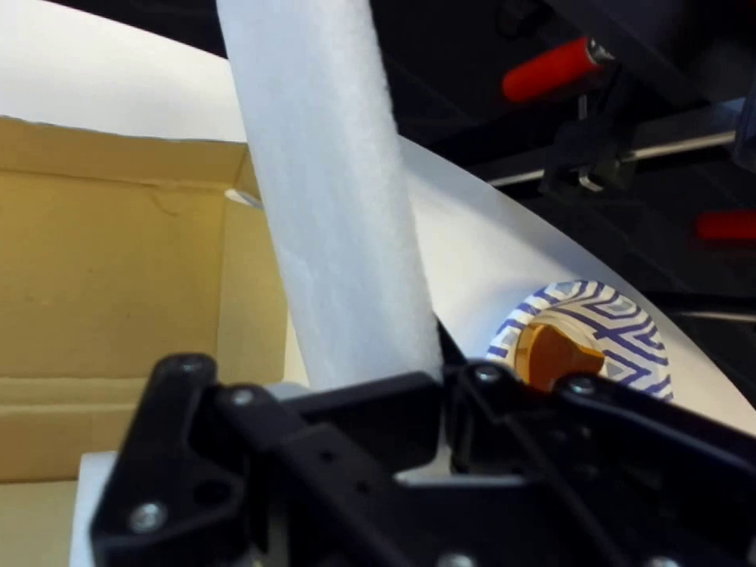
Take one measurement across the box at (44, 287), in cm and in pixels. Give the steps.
Actual span: about 18.9 cm
Endpoints: (44, 125), (44, 479)
Apparent span = 479 - 125 = 354 px
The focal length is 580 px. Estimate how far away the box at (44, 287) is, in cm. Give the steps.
Distance from the camera = focal length * actual span / apparent span = 580 * 18.9 / 354 = 31.0 cm
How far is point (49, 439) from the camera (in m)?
0.315
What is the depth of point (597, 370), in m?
0.406
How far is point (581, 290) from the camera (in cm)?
36.9
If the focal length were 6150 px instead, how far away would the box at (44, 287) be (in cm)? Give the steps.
Distance from the camera = focal length * actual span / apparent span = 6150 * 18.9 / 354 = 328.3 cm
